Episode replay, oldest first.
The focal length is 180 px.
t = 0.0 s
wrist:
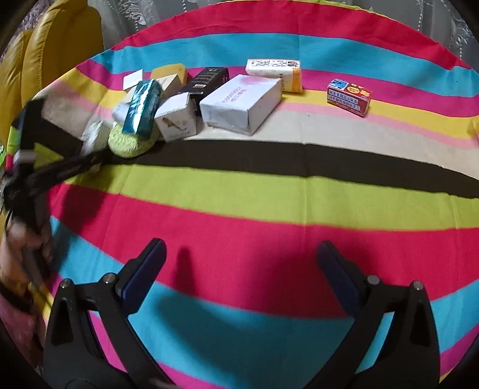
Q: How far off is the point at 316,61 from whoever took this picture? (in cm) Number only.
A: 22.5
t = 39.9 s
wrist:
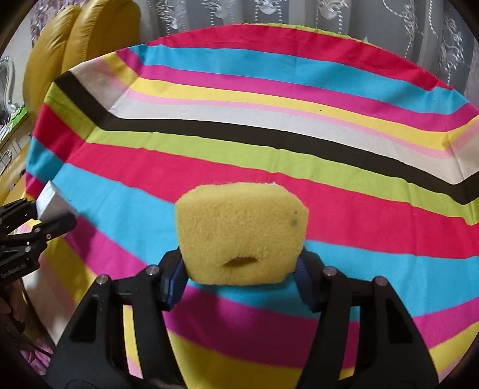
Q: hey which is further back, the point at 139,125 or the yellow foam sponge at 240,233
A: point at 139,125
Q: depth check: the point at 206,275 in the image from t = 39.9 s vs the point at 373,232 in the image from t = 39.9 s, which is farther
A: point at 373,232 in the image from t = 39.9 s
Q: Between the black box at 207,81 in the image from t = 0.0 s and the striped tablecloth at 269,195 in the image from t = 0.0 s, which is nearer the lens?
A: striped tablecloth
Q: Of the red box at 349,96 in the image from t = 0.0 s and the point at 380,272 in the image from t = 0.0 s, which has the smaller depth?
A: point at 380,272 in the image from t = 0.0 s
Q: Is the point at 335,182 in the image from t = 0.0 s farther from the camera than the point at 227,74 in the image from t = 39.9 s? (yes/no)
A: No
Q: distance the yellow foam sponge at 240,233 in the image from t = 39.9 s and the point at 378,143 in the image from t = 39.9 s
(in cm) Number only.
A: 27.6
